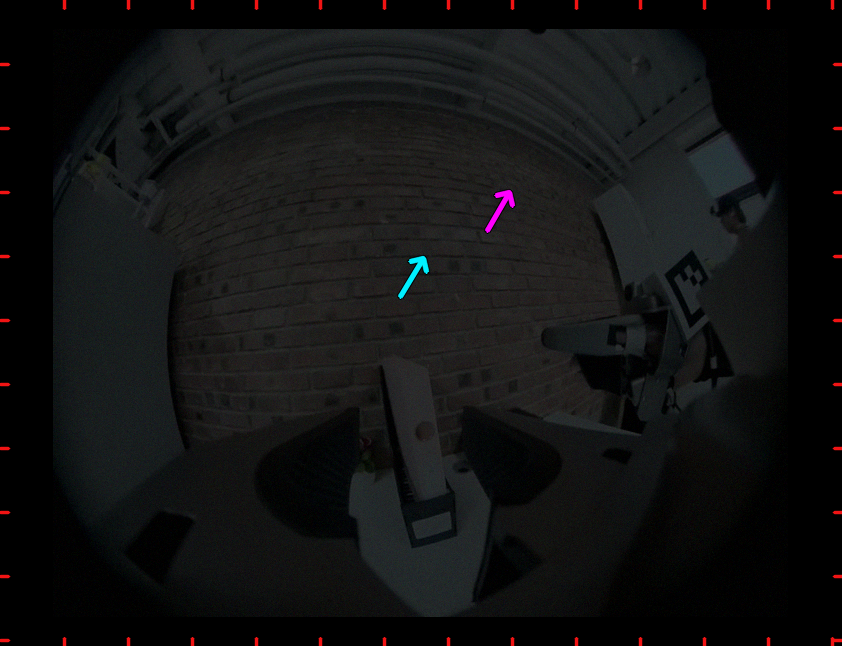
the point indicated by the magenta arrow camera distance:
64.1 cm
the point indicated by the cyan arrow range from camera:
51.4 cm
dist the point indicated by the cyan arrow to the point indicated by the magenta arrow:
59.1 cm
